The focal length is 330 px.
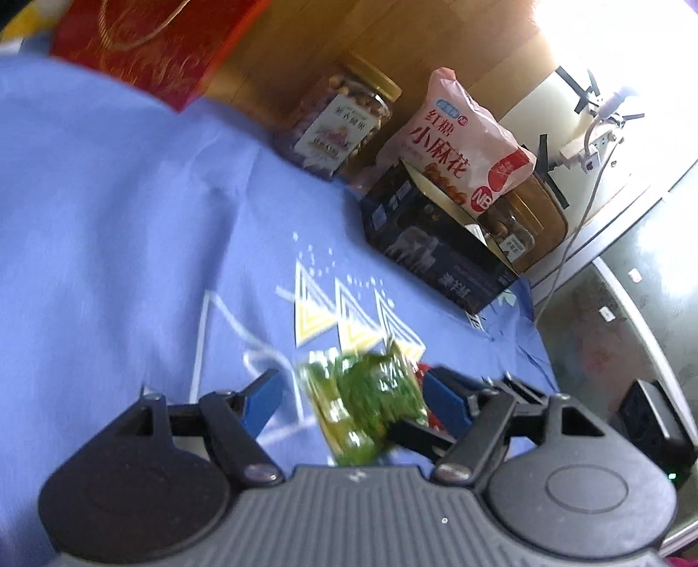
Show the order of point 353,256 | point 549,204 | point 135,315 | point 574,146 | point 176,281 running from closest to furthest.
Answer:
1. point 135,315
2. point 176,281
3. point 353,256
4. point 574,146
5. point 549,204

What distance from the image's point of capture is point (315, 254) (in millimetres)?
258

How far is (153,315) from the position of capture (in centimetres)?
13.0

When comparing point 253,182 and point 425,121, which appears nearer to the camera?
point 253,182

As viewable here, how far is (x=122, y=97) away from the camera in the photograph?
0.622 ft

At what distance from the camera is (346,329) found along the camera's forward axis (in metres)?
0.232

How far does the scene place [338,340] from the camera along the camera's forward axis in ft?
0.718

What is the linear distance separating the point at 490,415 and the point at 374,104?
37.0 centimetres

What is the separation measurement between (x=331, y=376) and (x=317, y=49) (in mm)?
409

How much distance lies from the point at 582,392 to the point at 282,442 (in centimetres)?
71.6

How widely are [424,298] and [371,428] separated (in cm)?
21.0

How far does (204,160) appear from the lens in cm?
22.8

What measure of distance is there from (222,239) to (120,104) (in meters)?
0.178

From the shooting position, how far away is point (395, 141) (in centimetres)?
42.4

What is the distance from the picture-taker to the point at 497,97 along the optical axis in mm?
418

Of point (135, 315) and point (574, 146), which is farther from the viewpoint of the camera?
point (574, 146)

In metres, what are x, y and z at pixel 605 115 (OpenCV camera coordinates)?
(0.419, -0.312, 0.358)

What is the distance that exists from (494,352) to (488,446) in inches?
14.45

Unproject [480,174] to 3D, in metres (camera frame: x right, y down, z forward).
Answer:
(0.188, -0.193, 0.444)

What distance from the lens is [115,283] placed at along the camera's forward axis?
4.84 inches

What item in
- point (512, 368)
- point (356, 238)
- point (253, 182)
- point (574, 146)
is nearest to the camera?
point (253, 182)

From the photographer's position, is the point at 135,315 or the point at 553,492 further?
the point at 135,315

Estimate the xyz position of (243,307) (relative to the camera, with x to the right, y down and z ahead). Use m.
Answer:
(-0.063, 0.004, 0.171)
